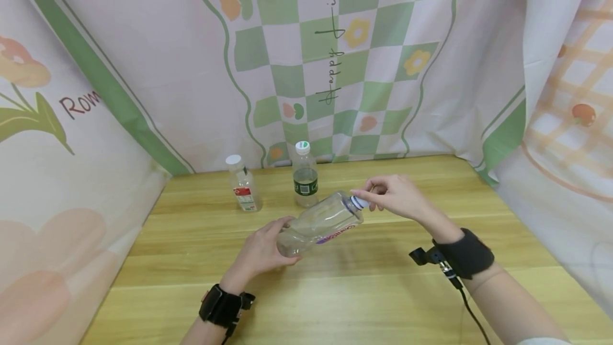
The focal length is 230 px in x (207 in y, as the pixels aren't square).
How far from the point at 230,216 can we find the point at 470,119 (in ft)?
2.506

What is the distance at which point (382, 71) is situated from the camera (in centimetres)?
56.1

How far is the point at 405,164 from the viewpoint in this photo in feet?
2.508

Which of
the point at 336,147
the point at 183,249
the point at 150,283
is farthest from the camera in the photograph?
the point at 336,147

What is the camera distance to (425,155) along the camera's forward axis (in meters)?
0.777

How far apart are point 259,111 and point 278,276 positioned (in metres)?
0.469

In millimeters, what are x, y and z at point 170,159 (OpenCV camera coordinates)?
(-402, -48, 738)

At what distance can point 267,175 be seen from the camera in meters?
0.792

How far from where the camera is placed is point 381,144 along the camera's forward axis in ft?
2.361

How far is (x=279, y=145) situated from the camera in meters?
0.746

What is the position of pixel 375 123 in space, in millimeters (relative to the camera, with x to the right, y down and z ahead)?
(232, -158, 663)

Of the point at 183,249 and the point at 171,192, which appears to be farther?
the point at 171,192

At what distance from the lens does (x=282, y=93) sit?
0.599m

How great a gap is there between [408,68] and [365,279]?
0.547 meters

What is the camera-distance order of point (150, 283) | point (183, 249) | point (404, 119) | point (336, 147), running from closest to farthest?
1. point (150, 283)
2. point (183, 249)
3. point (404, 119)
4. point (336, 147)

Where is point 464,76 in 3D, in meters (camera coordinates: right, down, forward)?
(0.428, -0.270, 0.579)

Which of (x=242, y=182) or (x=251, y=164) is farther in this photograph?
(x=251, y=164)

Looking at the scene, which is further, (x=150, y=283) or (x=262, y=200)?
(x=262, y=200)

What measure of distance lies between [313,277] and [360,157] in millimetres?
458

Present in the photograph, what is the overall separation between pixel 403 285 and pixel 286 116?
538mm

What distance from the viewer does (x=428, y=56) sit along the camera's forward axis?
52.6 cm

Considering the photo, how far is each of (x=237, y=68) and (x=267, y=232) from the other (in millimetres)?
421

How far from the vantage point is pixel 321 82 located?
1.875 ft
